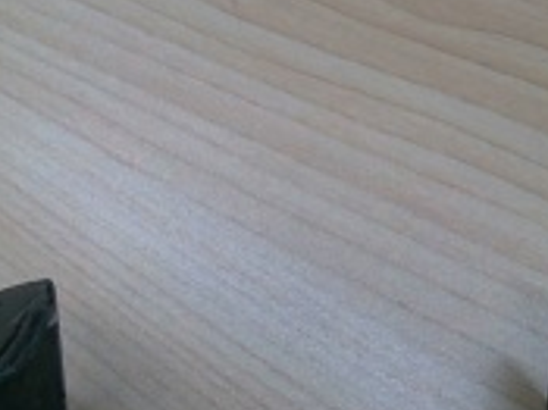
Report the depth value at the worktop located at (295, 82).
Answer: 145 mm
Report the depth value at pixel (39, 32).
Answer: 151 mm
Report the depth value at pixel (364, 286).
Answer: 120 mm
